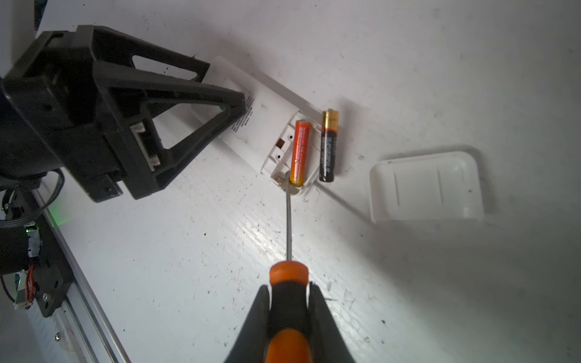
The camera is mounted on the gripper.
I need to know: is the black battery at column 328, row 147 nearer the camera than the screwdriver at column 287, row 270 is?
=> no
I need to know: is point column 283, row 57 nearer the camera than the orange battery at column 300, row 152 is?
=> no
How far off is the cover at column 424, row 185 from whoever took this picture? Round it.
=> 0.12 m
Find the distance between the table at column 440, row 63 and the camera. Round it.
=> 0.12 m
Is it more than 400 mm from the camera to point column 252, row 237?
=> no
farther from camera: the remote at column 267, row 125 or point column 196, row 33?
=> point column 196, row 33
